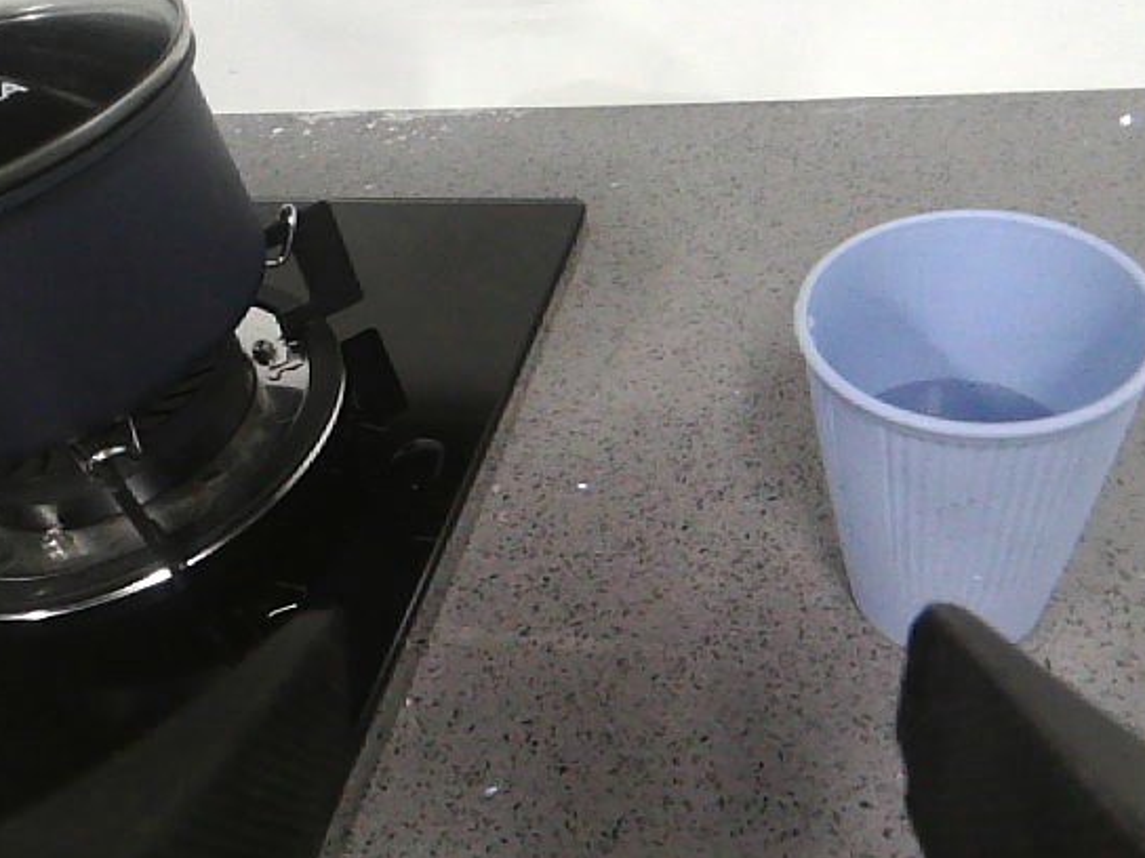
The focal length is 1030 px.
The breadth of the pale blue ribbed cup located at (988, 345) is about 72 mm.
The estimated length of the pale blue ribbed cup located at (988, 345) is 111 mm.
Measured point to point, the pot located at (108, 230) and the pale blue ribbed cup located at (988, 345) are 248 mm apart.
